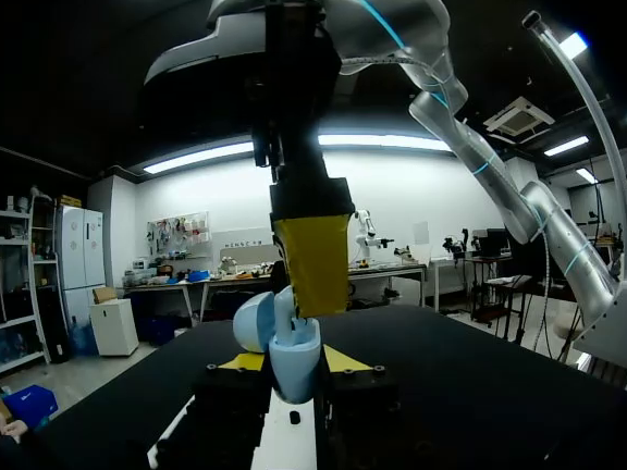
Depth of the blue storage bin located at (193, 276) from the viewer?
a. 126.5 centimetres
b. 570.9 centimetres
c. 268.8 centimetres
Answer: c.
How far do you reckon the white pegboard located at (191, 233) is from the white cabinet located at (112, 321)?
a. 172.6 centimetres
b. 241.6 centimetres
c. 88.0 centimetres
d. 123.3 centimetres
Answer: a.
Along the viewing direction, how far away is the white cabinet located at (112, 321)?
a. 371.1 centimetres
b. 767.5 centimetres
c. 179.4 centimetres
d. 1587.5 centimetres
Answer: c.
